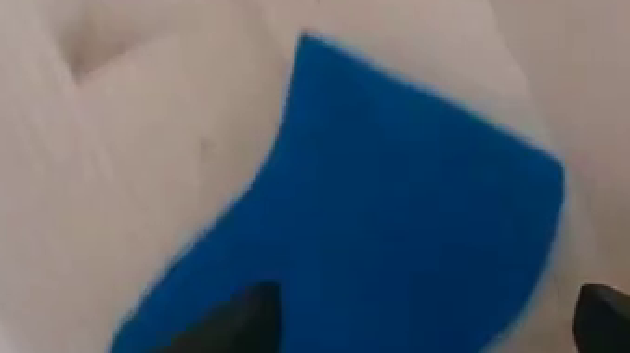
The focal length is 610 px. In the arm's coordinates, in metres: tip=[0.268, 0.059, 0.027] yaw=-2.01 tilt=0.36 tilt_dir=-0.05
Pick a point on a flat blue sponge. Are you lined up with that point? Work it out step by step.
Flat blue sponge: pixel (380, 259)
Going straight down, the gripper lands at: (441, 299)
Gap right in the image: about -0.014 m
Gap up in the image: about 0.009 m
Image right, in the arm's axes = (cos(yaw), sin(yaw)) = (cos(-2.01), sin(-2.01)) = (-0.425, -0.905)
Image up, in the arm's axes = (-sin(yaw), cos(yaw)) = (0.905, -0.425)
Move = gap right * image right + gap up * image up = -0.014 * (-0.425, -0.905) + 0.009 * (0.905, -0.425) = (0.014, 0.009) m
New position = tip + move = (0.268, 0.059) + (0.014, 0.009) = (0.282, 0.068) m
Length of the move = sqrt(0.014^2 + 0.009^2) = 0.017 m
Lined up (within 0.02 m)? 0.017 < 0.02, so yes
